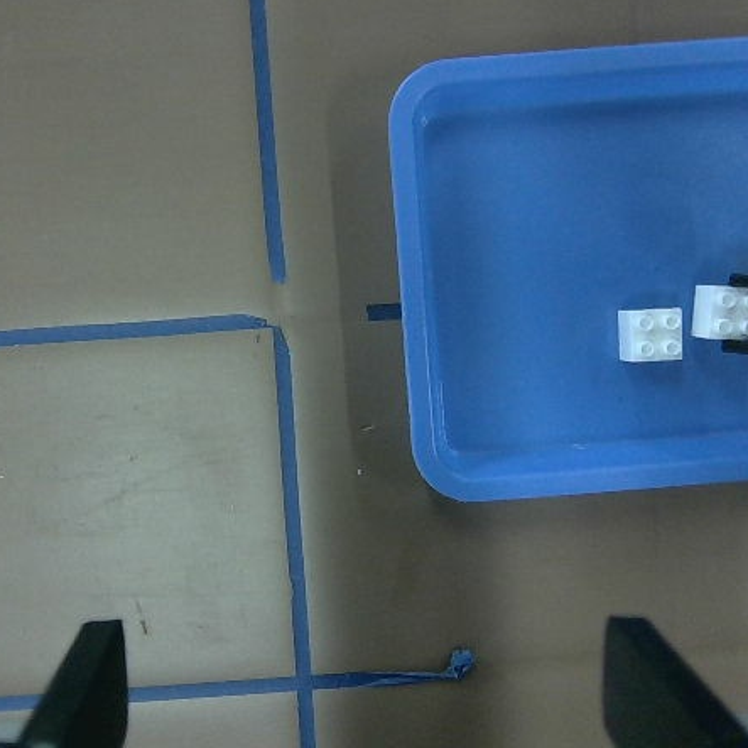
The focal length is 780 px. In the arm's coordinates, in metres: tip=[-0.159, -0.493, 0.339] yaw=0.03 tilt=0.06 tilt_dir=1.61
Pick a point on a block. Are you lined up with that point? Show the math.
Block: pixel (650, 333)
Going straight down, the gripper lands at: (328, 407)
Offset right in the image ≈ 0.199 m
Offset up in the image ≈ 0.047 m
Image right, in the arm's axes = (cos(yaw), sin(yaw)) = (cos(0.03), sin(0.03)) = (1.000, 0.030)
Image up, in the arm's axes = (-sin(yaw), cos(yaw)) = (-0.030, 1.000)
Move = offset right × image right + offset up × image up = 0.199 × (1.000, 0.030) + 0.047 × (-0.030, 1.000) = (0.198, 0.053) m
New position = tip + move = (-0.159, -0.493) + (0.198, 0.053) = (0.039, -0.440) m
Distance to move = √(0.198² + 0.053²) = 0.205 m
Lined up (within 0.02 m)? 0.205 ≥ 0.02, so no
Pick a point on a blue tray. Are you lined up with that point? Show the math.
Blue tray: pixel (576, 186)
Going straight down, the gripper lands at: (328, 407)
Offset right in the image ≈ 0.158 m
Offset up in the image ≈ 0.139 m
Image right, in the arm's axes = (cos(yaw), sin(yaw)) = (cos(0.03), sin(0.03)) = (1.000, 0.030)
Image up, in the arm's axes = (-sin(yaw), cos(yaw)) = (-0.030, 1.000)
Move = offset right × image right + offset up × image up = 0.158 × (1.000, 0.030) + 0.139 × (-0.030, 1.000) = (0.154, 0.144) m
New position = tip + move = (-0.159, -0.493) + (0.154, 0.144) = (-0.005, -0.349) m
Distance to move = √(0.154² + 0.144²) = 0.211 m
Lined up (within 0.02 m)? 0.211 ≥ 0.02, so no
